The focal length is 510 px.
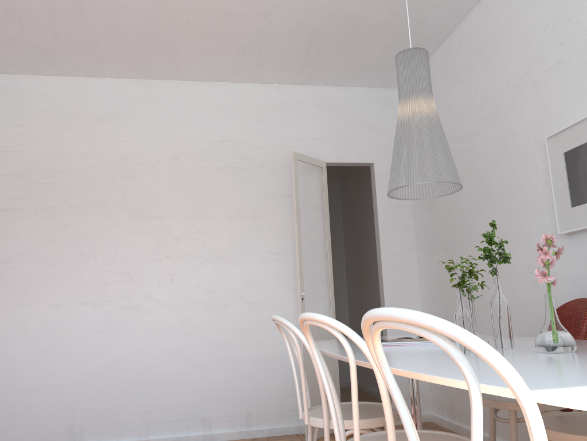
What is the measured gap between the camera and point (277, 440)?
3799 millimetres

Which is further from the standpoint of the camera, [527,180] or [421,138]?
[527,180]

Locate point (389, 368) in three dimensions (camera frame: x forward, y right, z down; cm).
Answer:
(98, 19, 27)

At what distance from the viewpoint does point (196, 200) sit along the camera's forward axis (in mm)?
4149

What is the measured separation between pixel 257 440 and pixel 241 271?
1.29 meters

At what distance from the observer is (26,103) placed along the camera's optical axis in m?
4.03

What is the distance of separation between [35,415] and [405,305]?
9.73ft

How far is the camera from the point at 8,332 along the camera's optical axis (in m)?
3.73

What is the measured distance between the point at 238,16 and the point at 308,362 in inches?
98.7

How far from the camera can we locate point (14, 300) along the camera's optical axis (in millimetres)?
3774

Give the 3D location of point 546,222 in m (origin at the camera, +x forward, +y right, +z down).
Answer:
(2.78, 1.38, -0.04)

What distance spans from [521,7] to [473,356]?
2368 mm

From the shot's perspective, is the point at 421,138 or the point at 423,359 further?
the point at 421,138

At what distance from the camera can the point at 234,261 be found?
4116 millimetres

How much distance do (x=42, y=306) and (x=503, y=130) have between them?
3.45m

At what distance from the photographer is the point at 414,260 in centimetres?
440

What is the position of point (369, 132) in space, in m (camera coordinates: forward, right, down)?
(4.53, 0.68, -0.86)

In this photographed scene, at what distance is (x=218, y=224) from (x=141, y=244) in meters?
0.63

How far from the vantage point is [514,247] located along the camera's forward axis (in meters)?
3.06

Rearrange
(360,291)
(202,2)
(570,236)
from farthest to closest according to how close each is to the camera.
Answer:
(360,291) → (202,2) → (570,236)

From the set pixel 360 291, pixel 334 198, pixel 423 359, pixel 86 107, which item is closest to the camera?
pixel 423 359

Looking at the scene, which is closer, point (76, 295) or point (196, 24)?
point (196, 24)

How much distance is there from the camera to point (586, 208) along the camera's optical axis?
2426 mm
